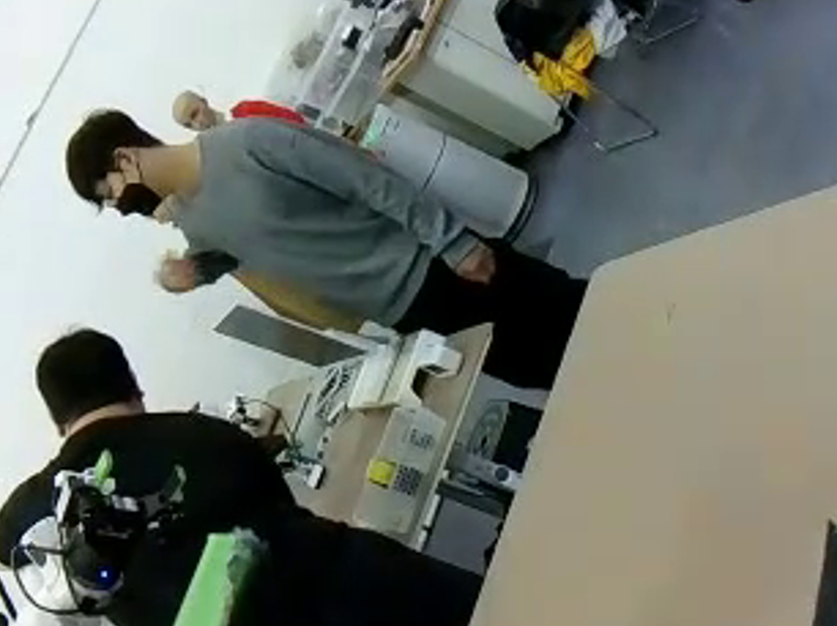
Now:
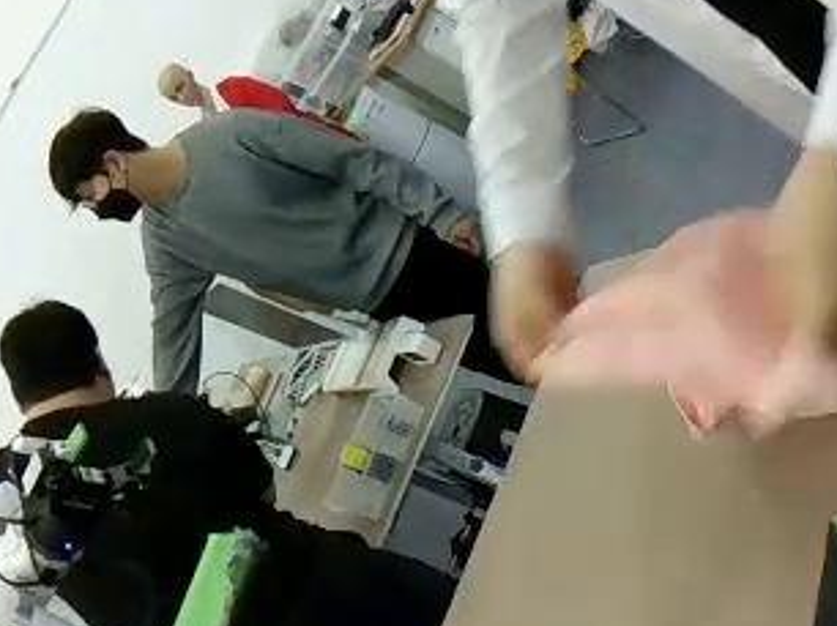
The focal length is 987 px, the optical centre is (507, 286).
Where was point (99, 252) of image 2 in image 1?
[123, 282]
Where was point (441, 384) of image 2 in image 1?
[463, 393]
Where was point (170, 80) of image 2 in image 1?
[185, 107]
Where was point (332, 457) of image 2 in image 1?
[359, 474]
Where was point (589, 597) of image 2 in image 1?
[607, 597]
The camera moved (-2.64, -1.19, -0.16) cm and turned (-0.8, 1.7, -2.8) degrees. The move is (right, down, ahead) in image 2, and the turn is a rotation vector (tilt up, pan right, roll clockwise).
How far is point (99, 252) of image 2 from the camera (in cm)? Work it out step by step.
Match in image 1: (123, 282)
Lens distortion: too large to triangulate
Depth by eye ≈ 445.9 cm
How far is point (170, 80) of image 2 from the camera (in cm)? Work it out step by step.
Match in image 1: (185, 107)
Lens distortion: too large to triangulate
Depth by eye ≈ 386.6 cm
